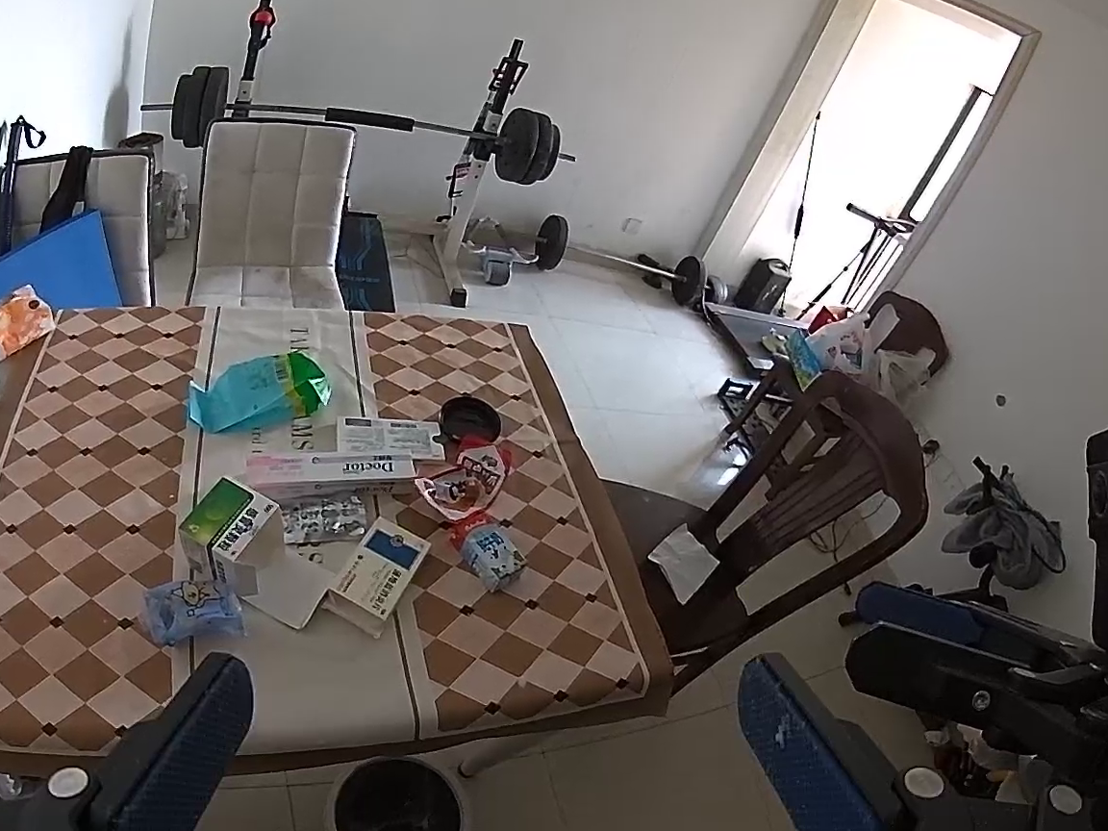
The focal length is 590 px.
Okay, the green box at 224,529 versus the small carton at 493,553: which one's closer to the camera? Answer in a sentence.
Looking at the green box at 224,529 and the small carton at 493,553, what sits nearer the lens is the green box.
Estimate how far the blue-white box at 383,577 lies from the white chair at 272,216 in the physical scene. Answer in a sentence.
As the crow flies, the white chair at 272,216 to the blue-white box at 383,577 is 1.200 m.
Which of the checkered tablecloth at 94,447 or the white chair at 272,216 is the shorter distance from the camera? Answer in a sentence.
The checkered tablecloth at 94,447 and the white chair at 272,216 differ in depth, and the closer of them is the checkered tablecloth.
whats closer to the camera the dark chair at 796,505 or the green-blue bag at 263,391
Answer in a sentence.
Of the dark chair at 796,505 and the green-blue bag at 263,391, nearest the camera position is the green-blue bag.
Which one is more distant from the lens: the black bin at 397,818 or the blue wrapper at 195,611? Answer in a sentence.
For the black bin at 397,818 versus the blue wrapper at 195,611, the deeper object is the black bin.
